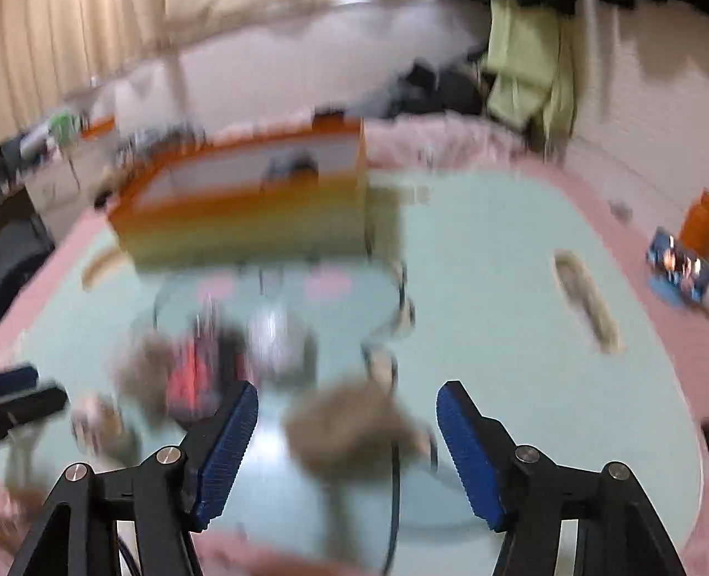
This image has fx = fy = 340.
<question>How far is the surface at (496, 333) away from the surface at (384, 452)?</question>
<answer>The 3D distance between the surface at (496, 333) and the surface at (384, 452) comes to 9.9 centimeters.</answer>
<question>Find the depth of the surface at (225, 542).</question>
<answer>Measured from the camera, the surface at (225, 542) is 11.5 centimeters away.</answer>
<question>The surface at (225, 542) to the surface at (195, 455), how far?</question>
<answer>The direct distance between the surface at (225, 542) and the surface at (195, 455) works out to 9.0 centimeters.</answer>
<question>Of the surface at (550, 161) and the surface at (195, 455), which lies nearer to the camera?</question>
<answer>Looking at the surface at (550, 161) and the surface at (195, 455), what sits nearer the lens is the surface at (195, 455).</answer>
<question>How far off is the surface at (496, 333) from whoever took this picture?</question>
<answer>Relative to the camera, the surface at (496, 333) sits at a depth of 19.5 centimeters.</answer>
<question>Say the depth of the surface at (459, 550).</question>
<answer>Seen from the camera, the surface at (459, 550) lies at a depth of 10.9 centimeters.</answer>
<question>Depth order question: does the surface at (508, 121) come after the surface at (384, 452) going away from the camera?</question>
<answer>Yes.</answer>
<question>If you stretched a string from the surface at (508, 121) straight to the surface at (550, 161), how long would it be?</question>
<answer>Measured in 3D, the distance from the surface at (508, 121) to the surface at (550, 161) is 19.9 centimeters.</answer>
